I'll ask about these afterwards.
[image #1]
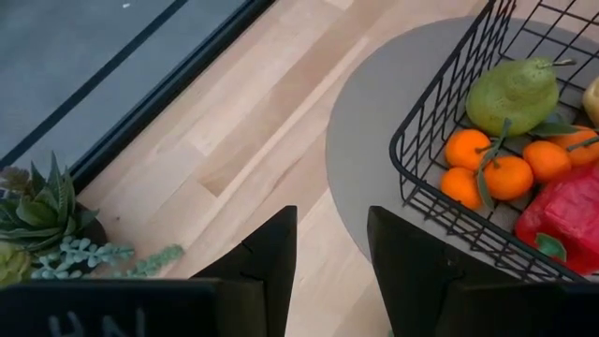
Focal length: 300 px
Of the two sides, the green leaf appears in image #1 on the right.
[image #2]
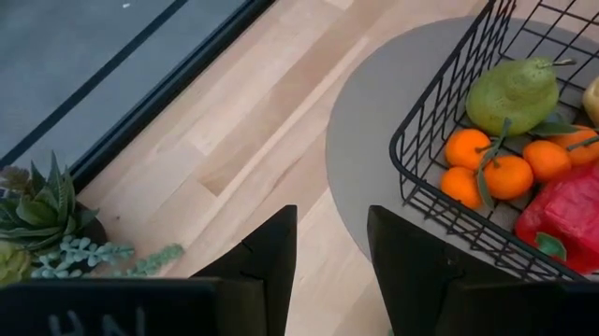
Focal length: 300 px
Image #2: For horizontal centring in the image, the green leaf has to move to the left.
